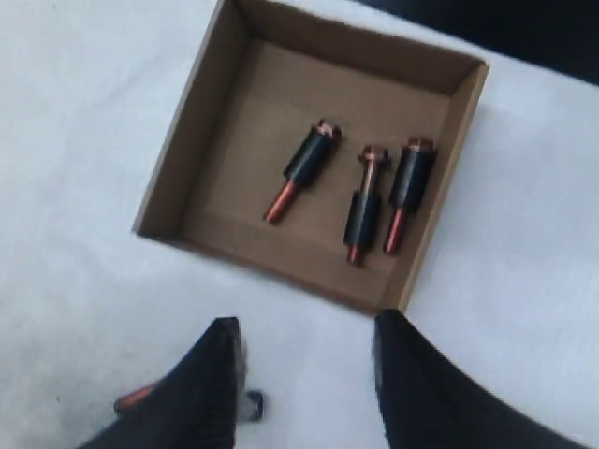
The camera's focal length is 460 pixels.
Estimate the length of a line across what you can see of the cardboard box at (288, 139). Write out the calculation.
Actual size ≈ 14.6 cm
Edges: (180, 103), (446, 192)
Size in the image = √((446 - 180)² + (192 - 103)²) = 280 px
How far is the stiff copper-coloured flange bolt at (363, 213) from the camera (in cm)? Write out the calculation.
Actual size ≈ 7.4 cm
Edges: (354, 265), (376, 145)
Size in the image = √((376 - 354)² + (265 - 145)²) = 122 px
Distance = focal length × actual size / size in the image = 460 × 7.4 / 122 = 27.9 cm
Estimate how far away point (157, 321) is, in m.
0.28
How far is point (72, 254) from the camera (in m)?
0.29
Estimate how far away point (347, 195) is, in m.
0.28
